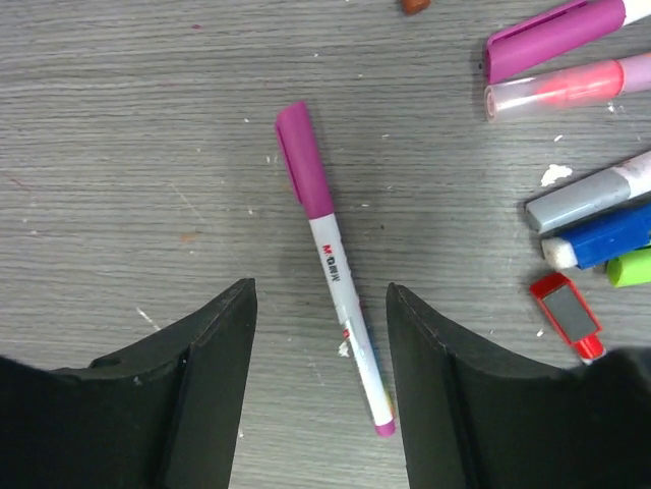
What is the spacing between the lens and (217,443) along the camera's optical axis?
0.325 feet

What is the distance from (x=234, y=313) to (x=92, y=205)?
4.06 inches

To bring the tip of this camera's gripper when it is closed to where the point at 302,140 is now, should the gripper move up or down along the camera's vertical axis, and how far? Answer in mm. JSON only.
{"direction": "up", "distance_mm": 55}

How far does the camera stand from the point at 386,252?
16.0 centimetres

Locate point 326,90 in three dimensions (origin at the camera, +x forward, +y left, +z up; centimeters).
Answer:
(14.8, 0.0, 5.8)

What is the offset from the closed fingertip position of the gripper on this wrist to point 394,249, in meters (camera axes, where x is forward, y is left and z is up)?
(0.010, -0.029, 0.016)

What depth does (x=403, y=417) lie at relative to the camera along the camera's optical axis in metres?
0.119

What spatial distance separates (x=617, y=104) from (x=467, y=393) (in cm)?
12.6

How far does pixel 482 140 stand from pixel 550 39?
0.118ft

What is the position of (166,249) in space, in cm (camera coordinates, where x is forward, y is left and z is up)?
(17.4, 7.0, -0.1)

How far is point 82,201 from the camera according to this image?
174 millimetres

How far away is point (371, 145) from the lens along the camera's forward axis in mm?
150

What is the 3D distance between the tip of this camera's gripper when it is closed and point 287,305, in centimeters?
2.8

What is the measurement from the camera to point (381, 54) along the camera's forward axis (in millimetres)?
142

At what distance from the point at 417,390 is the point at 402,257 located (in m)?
0.067

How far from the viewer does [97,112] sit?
162 millimetres

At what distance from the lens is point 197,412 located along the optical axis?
0.083m

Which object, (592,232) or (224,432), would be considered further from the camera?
(592,232)

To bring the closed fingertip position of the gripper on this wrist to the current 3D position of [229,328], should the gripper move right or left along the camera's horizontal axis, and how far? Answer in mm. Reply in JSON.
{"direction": "left", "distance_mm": 24}

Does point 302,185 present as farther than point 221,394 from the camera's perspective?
Yes

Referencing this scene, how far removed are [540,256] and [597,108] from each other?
5.5cm

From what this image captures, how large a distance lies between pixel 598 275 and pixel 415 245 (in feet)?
0.229

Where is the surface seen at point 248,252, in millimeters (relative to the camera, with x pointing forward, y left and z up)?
(168, 32, -3)

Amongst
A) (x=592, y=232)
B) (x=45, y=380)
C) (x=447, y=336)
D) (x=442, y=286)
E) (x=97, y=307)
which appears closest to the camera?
(x=45, y=380)

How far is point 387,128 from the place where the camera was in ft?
0.485

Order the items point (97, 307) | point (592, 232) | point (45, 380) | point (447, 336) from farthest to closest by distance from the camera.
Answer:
point (97, 307), point (592, 232), point (447, 336), point (45, 380)

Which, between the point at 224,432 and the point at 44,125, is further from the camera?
the point at 44,125
